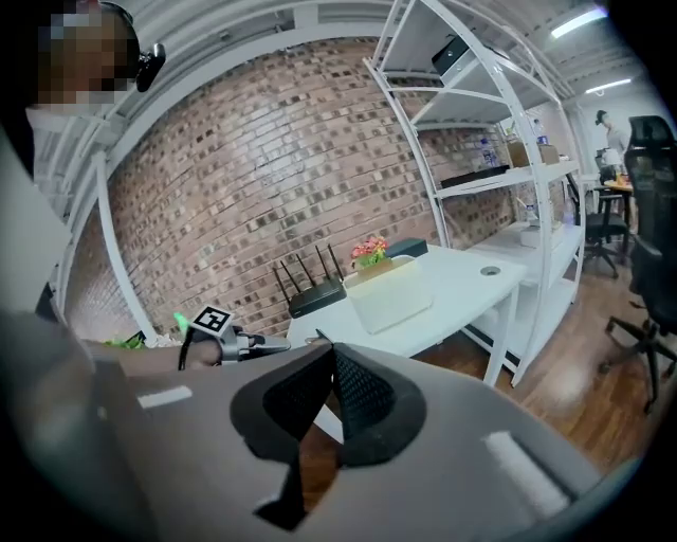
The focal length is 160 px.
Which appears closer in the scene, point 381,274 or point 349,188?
point 381,274

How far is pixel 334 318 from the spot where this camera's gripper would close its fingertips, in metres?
0.45

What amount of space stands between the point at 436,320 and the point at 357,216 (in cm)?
62.8

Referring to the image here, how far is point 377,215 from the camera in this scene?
81.6 cm

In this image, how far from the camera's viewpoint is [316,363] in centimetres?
8.6

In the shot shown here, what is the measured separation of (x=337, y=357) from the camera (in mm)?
95

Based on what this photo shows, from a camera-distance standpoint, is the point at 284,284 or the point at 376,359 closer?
the point at 376,359

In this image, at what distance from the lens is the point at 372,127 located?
2.289 ft

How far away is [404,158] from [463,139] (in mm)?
539

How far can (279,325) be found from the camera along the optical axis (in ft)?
3.00

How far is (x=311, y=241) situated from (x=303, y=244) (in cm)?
4.6

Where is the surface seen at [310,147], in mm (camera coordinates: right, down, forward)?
(-137, -613, 702)

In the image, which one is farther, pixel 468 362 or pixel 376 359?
pixel 468 362

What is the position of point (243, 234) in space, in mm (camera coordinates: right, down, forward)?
(-496, -176, 773)

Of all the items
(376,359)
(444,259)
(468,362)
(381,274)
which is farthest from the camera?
(468,362)

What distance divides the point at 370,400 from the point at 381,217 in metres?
0.86

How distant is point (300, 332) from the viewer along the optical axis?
527 mm

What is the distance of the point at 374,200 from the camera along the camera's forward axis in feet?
2.62

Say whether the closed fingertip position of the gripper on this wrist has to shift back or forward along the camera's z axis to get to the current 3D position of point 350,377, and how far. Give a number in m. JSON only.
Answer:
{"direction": "back", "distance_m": 0.024}

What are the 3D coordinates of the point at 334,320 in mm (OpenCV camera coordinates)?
(-8, 178, 528)

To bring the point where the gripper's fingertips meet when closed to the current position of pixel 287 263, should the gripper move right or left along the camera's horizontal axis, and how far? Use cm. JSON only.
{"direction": "left", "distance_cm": 26.0}

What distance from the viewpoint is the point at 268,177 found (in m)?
0.72

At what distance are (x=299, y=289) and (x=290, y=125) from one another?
2.928 feet

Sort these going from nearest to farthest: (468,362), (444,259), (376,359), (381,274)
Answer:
(376,359) → (381,274) → (444,259) → (468,362)

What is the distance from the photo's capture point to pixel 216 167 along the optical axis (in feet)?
2.19

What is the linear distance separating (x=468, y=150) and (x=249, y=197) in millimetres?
1399

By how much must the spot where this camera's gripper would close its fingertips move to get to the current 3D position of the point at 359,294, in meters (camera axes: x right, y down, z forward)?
(0.056, 0.008, 0.250)
